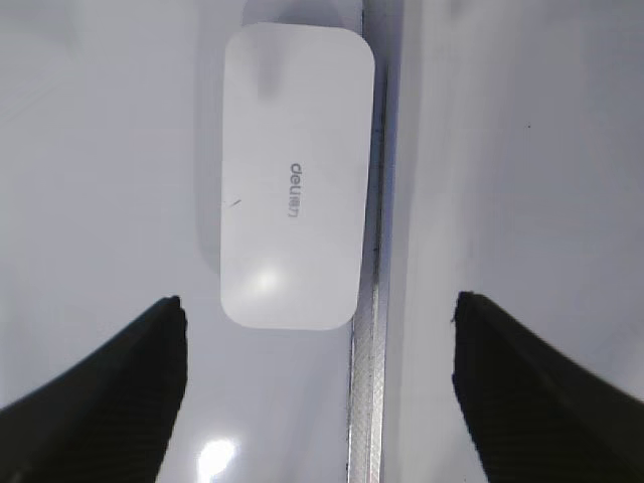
Of point (365, 245) and point (353, 161), which one is farther from the camera? Reply in plain English.
My answer is point (365, 245).
What's farther from the viewpoint: the eraser seen at (316, 300) or point (611, 219)? Reply in plain English.
It's point (611, 219).
Give an estimate of the distance between point (353, 161) and the eraser seen at (316, 300). Reply in plain English.
The distance is about 0.063 m.
